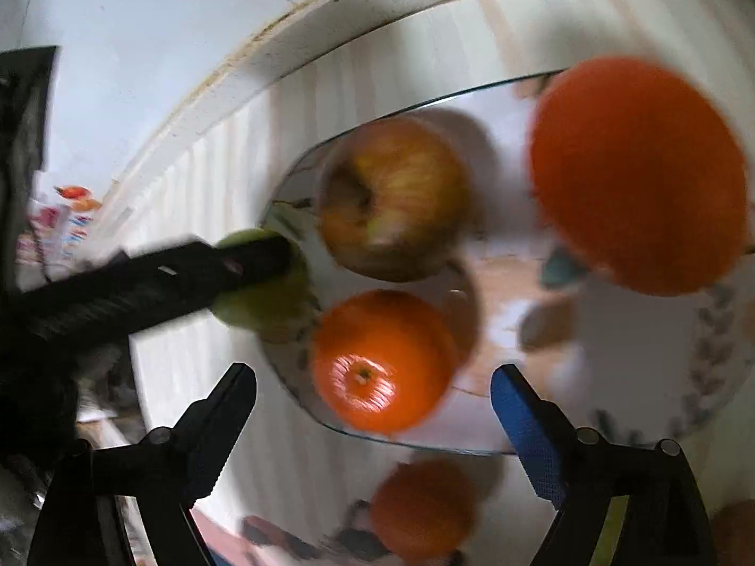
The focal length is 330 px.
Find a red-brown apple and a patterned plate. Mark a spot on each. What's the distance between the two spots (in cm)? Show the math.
Red-brown apple: at (393, 196), depth ≈ 10.1 cm
Patterned plate: at (640, 395), depth ≈ 9.8 cm
Gap across the image ≈ 13.1 cm
Depth gap = 10.1 - 9.8 = 0.3 cm
Straight-line distance = √(gap across the image² + depth gap²) = √(13.1² + 0.3²) = 13.1 cm
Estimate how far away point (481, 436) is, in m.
0.126
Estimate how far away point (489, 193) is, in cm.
13.8
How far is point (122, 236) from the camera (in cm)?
42.0
